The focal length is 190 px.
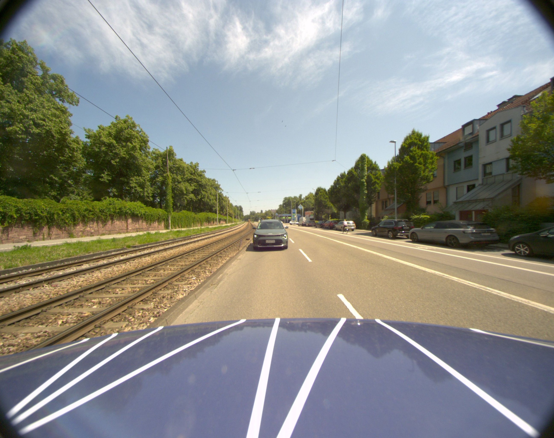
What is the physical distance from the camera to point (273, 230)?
1166cm

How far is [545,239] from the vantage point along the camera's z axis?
755cm

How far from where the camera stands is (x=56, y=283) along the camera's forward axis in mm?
5087

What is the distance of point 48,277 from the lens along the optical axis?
611 centimetres

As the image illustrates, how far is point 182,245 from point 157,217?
1632 centimetres

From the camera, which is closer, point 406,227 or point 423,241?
point 423,241

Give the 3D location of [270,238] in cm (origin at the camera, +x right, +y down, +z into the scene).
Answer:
(-37, 82, 940)

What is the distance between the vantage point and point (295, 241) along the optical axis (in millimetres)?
14745

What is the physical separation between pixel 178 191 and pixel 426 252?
37.2m

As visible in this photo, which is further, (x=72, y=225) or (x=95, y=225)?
(x=95, y=225)

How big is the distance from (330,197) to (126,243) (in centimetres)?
3433

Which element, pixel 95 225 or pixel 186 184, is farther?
pixel 186 184

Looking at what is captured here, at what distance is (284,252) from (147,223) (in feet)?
73.6

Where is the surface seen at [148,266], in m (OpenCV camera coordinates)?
(-4.88, 1.71, 7.31)

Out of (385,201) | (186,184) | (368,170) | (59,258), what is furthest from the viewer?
(186,184)

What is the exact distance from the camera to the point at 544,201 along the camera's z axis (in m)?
10.7

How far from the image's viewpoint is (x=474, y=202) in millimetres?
15078

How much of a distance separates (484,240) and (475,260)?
11.6 feet

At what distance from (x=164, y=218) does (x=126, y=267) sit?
23.7 metres

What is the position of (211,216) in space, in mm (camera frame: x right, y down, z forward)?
(-16742, -1289, 48642)

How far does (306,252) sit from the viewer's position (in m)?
9.70

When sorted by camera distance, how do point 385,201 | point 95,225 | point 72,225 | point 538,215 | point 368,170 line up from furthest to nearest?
point 385,201, point 368,170, point 95,225, point 72,225, point 538,215

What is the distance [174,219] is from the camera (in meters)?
31.3
